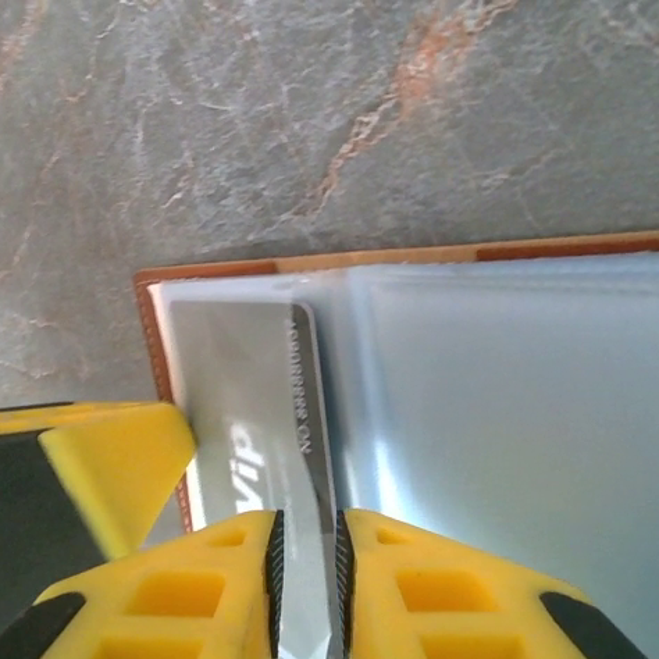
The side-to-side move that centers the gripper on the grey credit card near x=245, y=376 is 0.6 in left.
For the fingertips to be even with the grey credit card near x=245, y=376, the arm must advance 1.6 in.
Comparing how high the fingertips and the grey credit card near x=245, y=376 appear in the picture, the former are lower.
